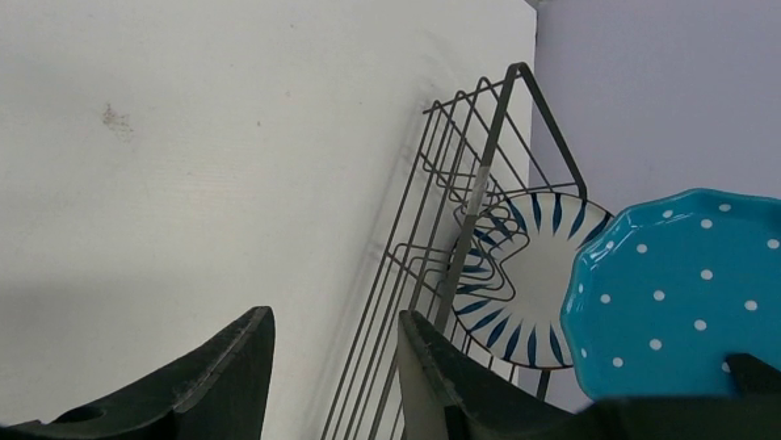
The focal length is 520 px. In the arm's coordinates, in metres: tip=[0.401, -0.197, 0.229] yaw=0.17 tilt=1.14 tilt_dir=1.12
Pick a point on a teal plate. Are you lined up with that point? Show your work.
Teal plate: at (674, 290)
Going straight down, the gripper lands at: (50, 278)
Offset right in the picture ≈ 0.323 m
Offset up in the picture ≈ -0.017 m
Picture right, in the arm's axes = (cos(yaw), sin(yaw)) = (cos(0.17), sin(0.17)) = (0.986, 0.169)
Picture up, in the arm's axes = (-sin(yaw), cos(yaw)) = (-0.169, 0.986)
Move = offset right · picture right + offset up · picture up = 0.323 · (0.986, 0.169) + (-0.017) · (-0.169, 0.986) = (0.321, 0.038) m
Target = tip + move = (0.401, -0.197) + (0.321, 0.038) = (0.722, -0.159) m
Length of the move = √(0.321² + 0.038²) = 0.323 m
Lined up (within 0.02 m)? 0.323 ≥ 0.02, so no
